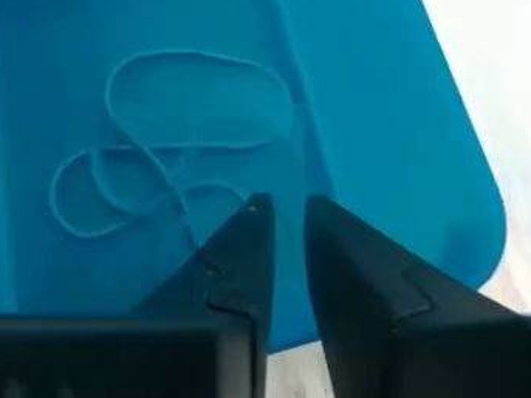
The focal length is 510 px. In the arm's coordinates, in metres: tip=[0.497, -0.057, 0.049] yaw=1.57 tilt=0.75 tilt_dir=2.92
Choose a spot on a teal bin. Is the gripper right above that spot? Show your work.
Teal bin: at (152, 50)
Going straight down, the gripper lands at: (238, 247)
Error right in the picture ≈ -0.032 m
Error up in the picture ≈ 0.068 m
Picture right, in the arm's axes = (cos(yaw), sin(yaw)) = (cos(1.57), sin(1.57)) = (0.001, 1.000)
Picture up, in the arm's axes = (-sin(yaw), cos(yaw)) = (-1.000, 0.001)
Move = error right × picture right + error up × picture up = -0.032 × (0.001, 1.000) + 0.068 × (-1.000, 0.001) = (-0.068, -0.032) m
New position = tip + move = (0.497, -0.057) + (-0.068, -0.032) = (0.429, -0.089) m
Length of the move = √((-0.068)² + (-0.032)²) = 0.075 m
Lined up (within 0.02 m)? 0.075 ≥ 0.02, so no
